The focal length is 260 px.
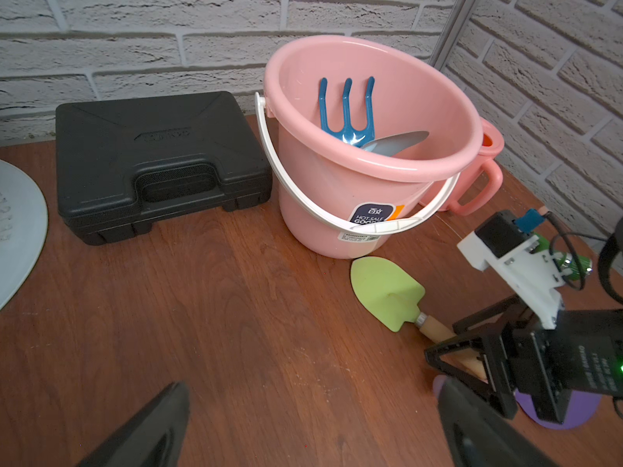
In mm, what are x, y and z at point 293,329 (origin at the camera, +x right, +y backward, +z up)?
(-20, -300, -104)

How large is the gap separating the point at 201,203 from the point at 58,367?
20.2 centimetres

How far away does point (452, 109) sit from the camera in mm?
295

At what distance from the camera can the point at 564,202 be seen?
53.3 cm

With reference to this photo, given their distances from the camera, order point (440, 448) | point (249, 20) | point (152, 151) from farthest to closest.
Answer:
1. point (249, 20)
2. point (152, 151)
3. point (440, 448)

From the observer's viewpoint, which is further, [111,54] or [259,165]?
[111,54]

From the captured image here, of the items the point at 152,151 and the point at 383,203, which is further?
the point at 152,151

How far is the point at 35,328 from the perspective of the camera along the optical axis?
259mm

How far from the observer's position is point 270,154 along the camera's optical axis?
240mm

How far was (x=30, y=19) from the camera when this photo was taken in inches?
12.97

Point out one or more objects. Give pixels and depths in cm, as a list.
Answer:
- green trowel (385, 290): 34.4 cm

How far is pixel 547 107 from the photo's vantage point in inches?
20.45

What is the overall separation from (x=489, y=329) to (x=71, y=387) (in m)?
0.39

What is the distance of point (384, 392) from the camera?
280 millimetres

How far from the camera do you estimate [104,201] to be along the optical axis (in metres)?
0.28

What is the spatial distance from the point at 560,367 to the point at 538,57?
1.905 feet

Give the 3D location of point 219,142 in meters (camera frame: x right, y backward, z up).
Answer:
(-0.122, -0.350, 0.112)

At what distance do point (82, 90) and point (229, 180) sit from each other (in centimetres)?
28.7
